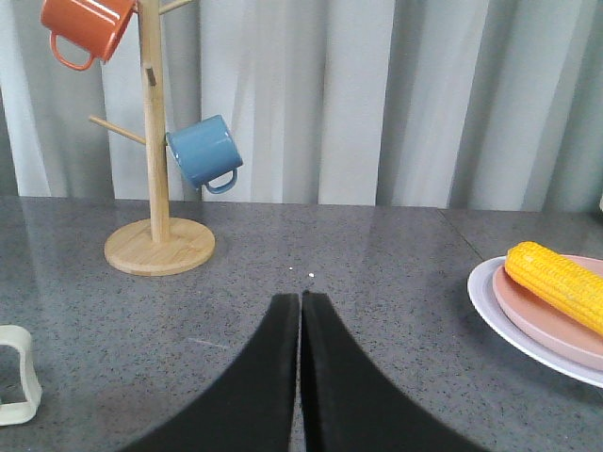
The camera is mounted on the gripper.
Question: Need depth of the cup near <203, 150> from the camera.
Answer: Roughly 20 inches from the viewpoint.

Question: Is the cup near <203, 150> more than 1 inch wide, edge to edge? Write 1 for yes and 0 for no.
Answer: 1

